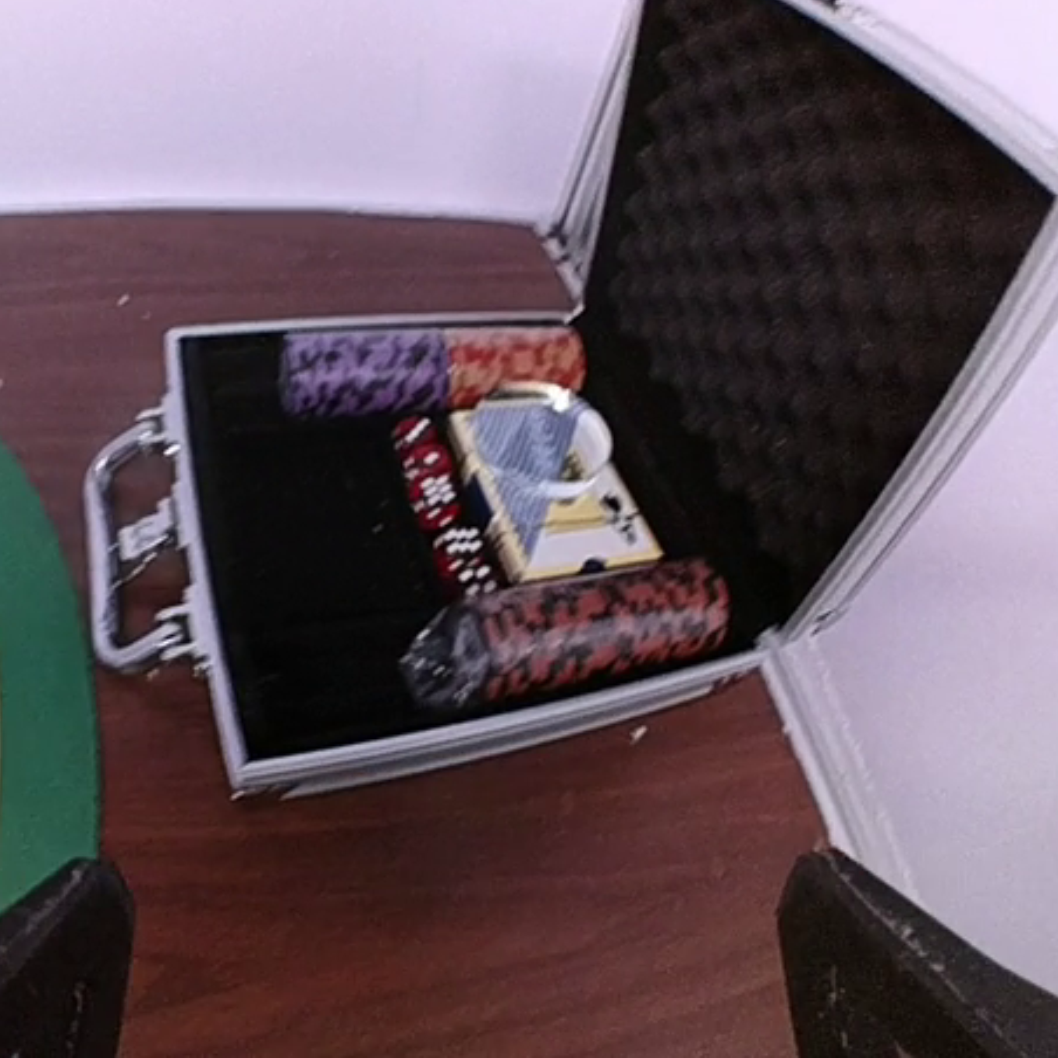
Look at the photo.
Report the depth value at the purple chip roll at pixel (361, 375). No need to be exact.
33 centimetres.
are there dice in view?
Yes, there's a row of red dice with white pips.
how wide is the dark red-and-black chip roll at pixel (574, 626), more than 8 centimetres? (yes/no)
No.
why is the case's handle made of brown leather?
It isn't, the handle is silver metal.
The dark red-and-black chip roll at pixel (574, 626) — how long is it? No need to be exact.
13 centimetres.
Which one's further back, the dark red-and-black chip roll at pixel (574, 626) or the red chip roll at pixel (516, 363)?
The red chip roll.
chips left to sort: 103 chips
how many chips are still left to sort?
There are 103 chips left to sort.
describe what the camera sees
An open silver case with black lining sits on a dark wood surface, holding rolls of poker chips, a row of red dice and playing cards, with part of a green surface at the left and black gripper fingers at the bottom.
